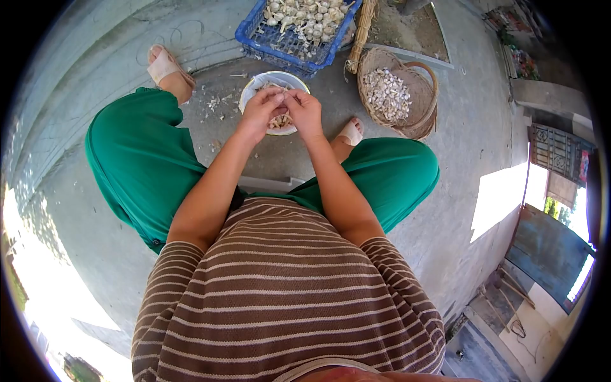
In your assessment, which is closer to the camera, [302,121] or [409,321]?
[409,321]

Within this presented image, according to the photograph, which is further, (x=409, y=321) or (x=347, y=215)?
(x=347, y=215)

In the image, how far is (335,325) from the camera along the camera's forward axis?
0.178 metres

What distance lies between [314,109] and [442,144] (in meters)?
1.061

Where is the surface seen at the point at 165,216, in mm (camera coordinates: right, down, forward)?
(-229, 28, 273)

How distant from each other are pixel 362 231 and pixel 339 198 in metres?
0.079

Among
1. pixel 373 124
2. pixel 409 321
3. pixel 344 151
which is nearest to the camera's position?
pixel 409 321

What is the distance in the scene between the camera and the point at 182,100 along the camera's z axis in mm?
465

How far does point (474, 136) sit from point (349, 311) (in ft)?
5.632

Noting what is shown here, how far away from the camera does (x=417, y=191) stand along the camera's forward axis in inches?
14.98

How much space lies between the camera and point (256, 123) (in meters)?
0.340

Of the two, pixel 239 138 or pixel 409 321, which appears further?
pixel 239 138

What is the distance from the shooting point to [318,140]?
37.3 centimetres

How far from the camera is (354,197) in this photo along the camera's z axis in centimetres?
37.7

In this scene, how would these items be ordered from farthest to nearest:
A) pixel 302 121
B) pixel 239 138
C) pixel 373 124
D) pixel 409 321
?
1. pixel 373 124
2. pixel 302 121
3. pixel 239 138
4. pixel 409 321

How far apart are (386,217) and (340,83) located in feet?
2.004

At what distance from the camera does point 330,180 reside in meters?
0.378

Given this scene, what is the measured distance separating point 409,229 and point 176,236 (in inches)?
47.96

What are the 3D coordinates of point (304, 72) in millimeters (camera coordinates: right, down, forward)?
(11, -401, 530)

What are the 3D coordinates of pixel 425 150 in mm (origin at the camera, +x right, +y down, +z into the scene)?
(271, -105, 358)

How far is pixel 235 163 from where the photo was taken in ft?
1.109

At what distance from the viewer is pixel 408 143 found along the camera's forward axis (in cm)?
38.0

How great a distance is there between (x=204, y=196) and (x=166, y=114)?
207 millimetres
